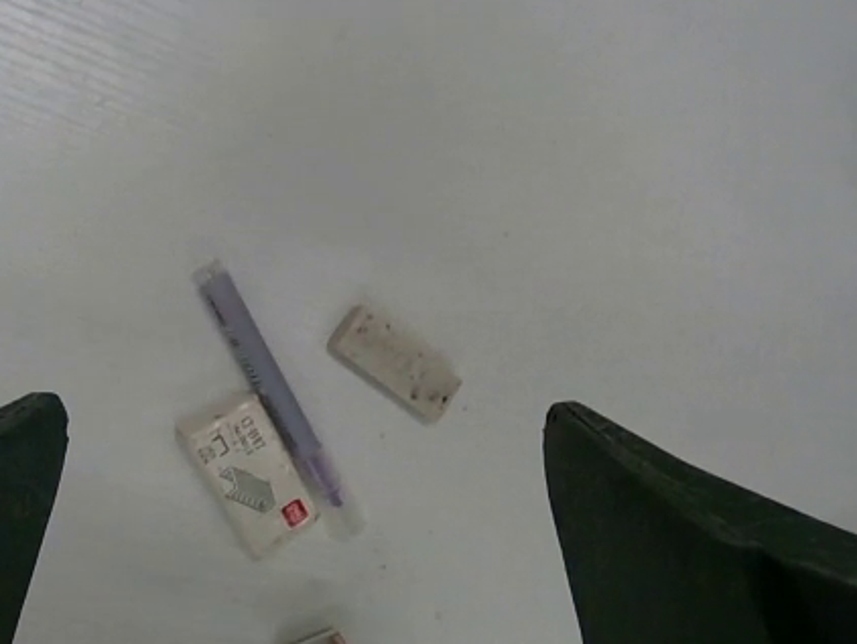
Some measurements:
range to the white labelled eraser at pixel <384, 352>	30 centimeters
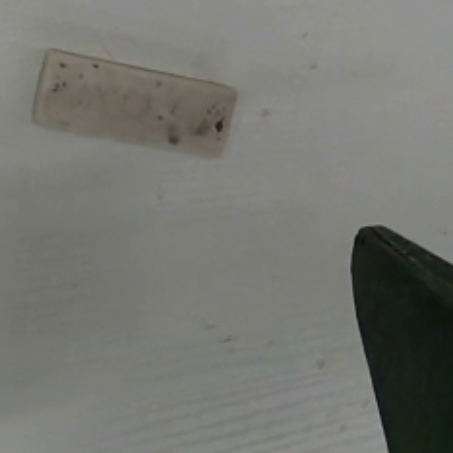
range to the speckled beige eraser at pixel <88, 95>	20 centimeters
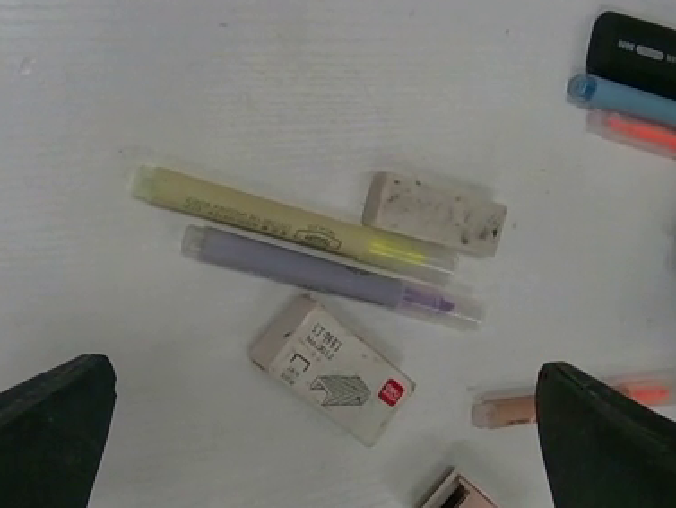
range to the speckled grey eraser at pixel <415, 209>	25 centimeters
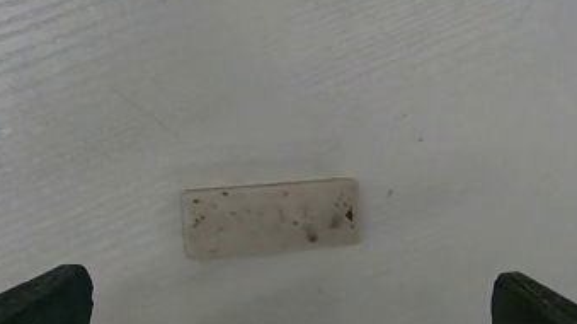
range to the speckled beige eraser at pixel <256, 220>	20 centimeters
